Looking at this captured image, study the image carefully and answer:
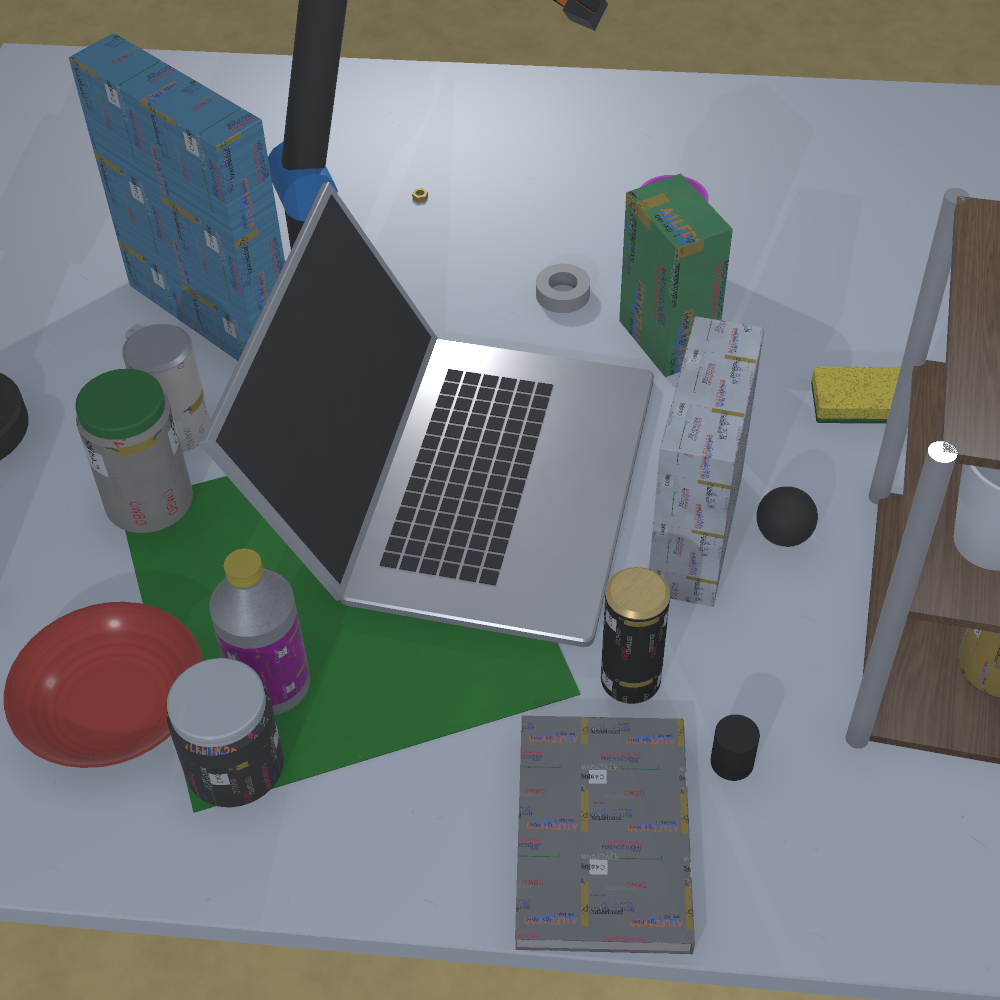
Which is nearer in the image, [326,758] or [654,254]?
[326,758]

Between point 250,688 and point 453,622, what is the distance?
232 millimetres

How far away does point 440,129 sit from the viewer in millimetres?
1886

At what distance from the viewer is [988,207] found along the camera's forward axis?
3.953ft

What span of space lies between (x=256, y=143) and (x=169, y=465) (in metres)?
0.31

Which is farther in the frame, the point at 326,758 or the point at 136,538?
the point at 136,538

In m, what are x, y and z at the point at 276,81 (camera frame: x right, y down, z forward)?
(-0.283, -0.531, 1.958)

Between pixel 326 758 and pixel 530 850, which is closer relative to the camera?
pixel 530 850

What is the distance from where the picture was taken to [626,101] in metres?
1.92

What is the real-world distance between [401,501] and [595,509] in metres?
0.19

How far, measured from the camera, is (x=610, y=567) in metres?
1.44

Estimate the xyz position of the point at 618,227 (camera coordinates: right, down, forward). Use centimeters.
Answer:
(13.5, -31.1, 176.1)

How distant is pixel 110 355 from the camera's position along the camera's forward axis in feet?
5.39

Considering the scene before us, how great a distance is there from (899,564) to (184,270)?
0.82 metres

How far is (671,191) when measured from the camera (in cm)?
152.6

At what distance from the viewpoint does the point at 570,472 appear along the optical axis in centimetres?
150.5

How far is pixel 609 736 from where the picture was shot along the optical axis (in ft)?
4.28
